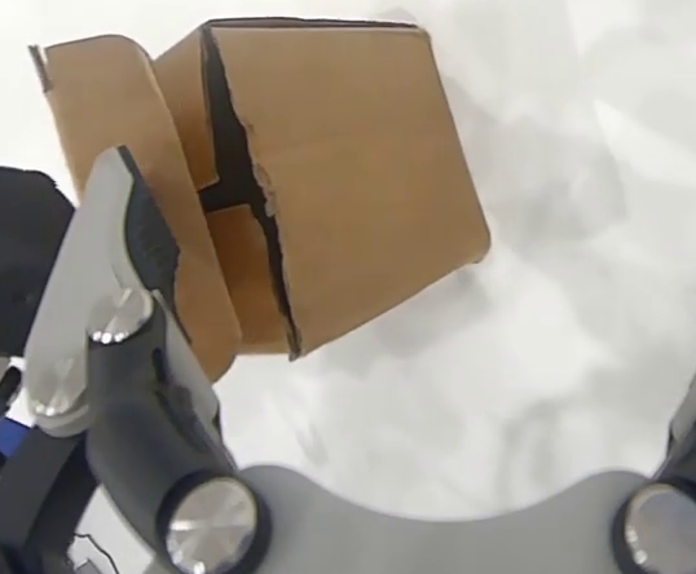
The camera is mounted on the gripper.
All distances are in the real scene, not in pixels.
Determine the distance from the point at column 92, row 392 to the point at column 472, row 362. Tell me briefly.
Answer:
Around 159 mm, point to point.
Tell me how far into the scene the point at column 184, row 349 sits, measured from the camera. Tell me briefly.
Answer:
Looks like 94 mm.
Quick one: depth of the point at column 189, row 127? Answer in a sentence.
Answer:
The camera is 151 mm from the point at column 189, row 127.
